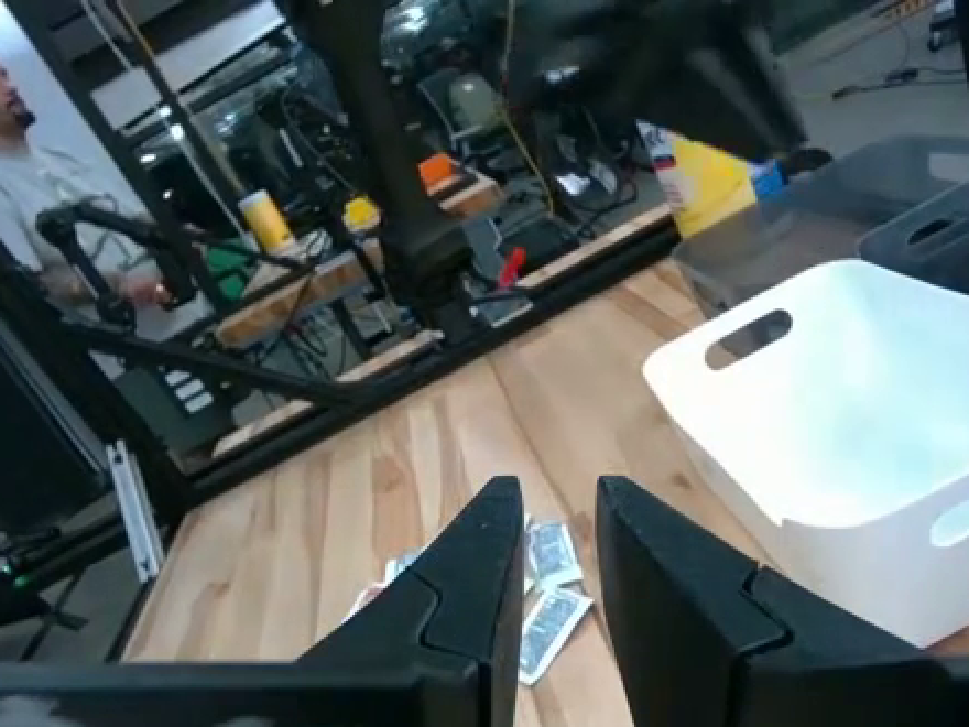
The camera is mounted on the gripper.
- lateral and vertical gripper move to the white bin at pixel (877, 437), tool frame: right by 192 mm; down by 102 mm
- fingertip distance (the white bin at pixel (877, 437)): 341 mm
